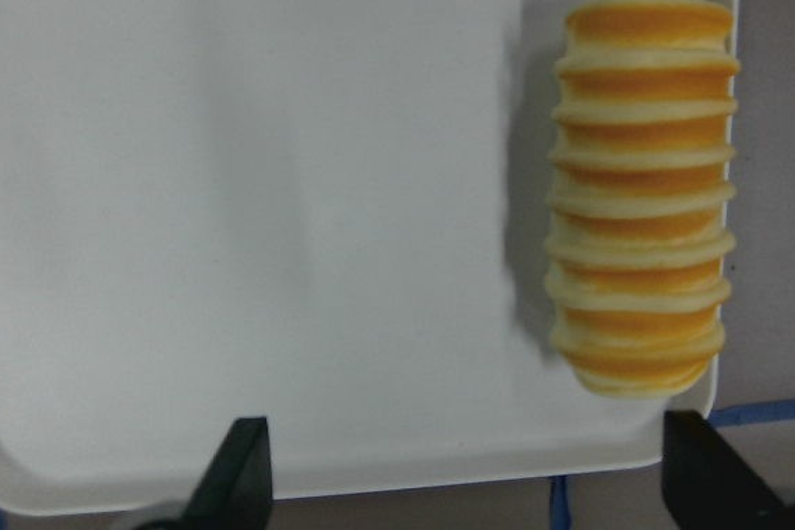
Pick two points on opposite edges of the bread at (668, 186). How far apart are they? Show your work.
True size ≈ 5.8 cm
Edge pixels: (552, 184), (732, 188)
Size in pixels = √((732 − 552)² + (188 − 184)²) = 180 px
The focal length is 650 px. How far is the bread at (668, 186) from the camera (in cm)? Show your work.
Distance = focal length × true size / size in pixels = 650 × 5.8 / 180 = 20.9 cm
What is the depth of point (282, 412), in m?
0.260
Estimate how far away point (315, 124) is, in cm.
24.0
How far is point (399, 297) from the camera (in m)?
0.255
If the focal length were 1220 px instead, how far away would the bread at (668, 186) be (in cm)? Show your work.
Distance = focal length × true size / size in pixels = 1220 × 5.8 / 180 = 39.3 cm
